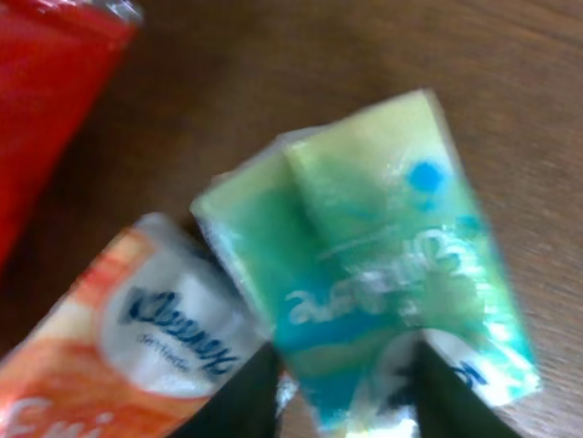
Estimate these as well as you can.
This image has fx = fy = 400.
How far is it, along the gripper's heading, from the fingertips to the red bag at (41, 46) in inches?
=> The axial distance from the jaws to the red bag at (41, 46) is 0.5 inches.
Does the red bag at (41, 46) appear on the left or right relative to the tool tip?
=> To line up with the red bag at (41, 46), the gripper must shift left.
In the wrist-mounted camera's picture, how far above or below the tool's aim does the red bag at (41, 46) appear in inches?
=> In the tool frame, the up-or-down offset from the tool line to the red bag at (41, 46) is 2.7 inches up.
